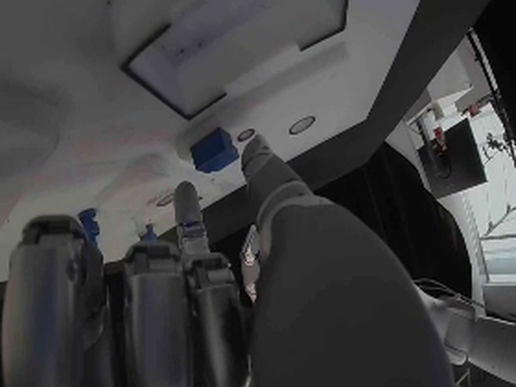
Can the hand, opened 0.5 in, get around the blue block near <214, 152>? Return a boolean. False
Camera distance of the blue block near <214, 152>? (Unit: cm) 14.1 cm, roughly.
